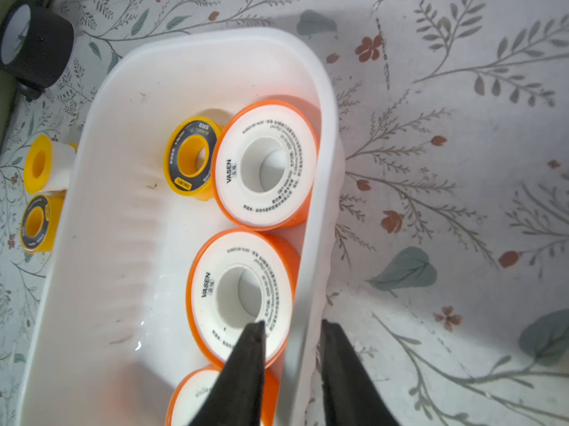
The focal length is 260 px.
Which border of the image, left or right, is farther from the glossy white plastic storage box seen at <112, 355>?

right

Moving the glossy white plastic storage box seen at <112, 355> away from the photo's centre by pulling: which side is the puller on, left or right?

left

